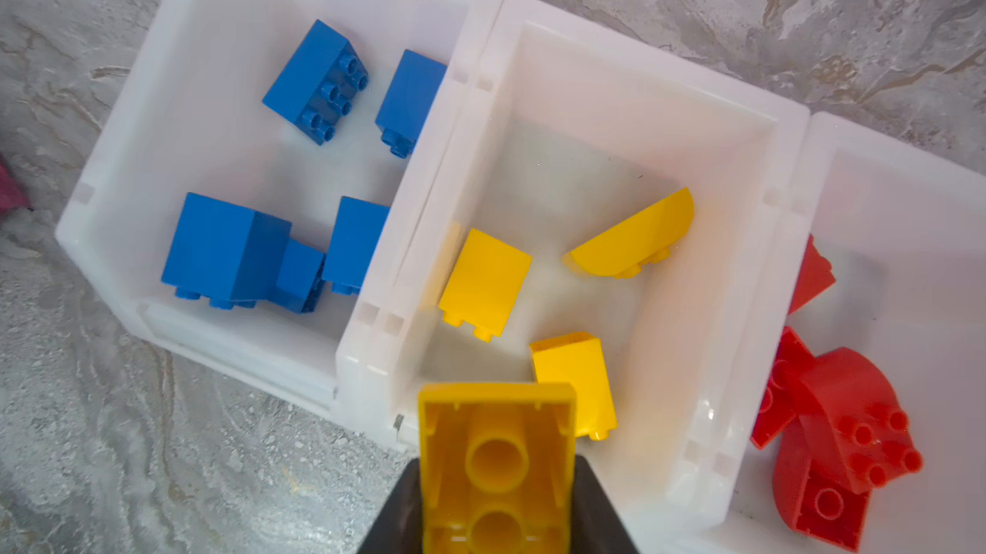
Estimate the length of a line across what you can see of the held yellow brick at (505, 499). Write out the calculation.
Actual size ≈ 3.0 cm
Edge pixels: (422, 499), (571, 499)
Size in pixels = 571 - 422 = 149 px
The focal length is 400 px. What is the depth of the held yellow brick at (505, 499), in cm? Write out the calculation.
Distance = focal length × actual size / size in pixels = 400 × 3.0 / 149 = 8.1 cm
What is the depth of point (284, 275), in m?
0.202
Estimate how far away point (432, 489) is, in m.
0.081
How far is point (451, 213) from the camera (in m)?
0.142
